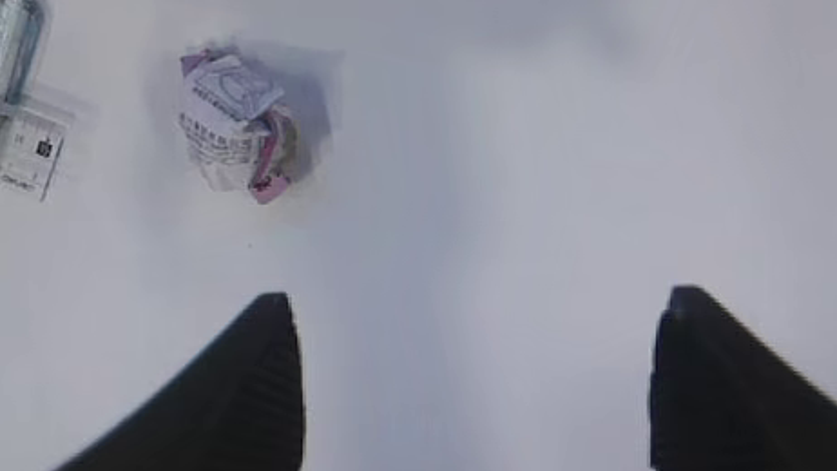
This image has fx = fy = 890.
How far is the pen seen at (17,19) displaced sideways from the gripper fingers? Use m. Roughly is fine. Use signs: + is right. -0.16
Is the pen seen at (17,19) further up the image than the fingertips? yes
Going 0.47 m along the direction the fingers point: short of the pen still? no
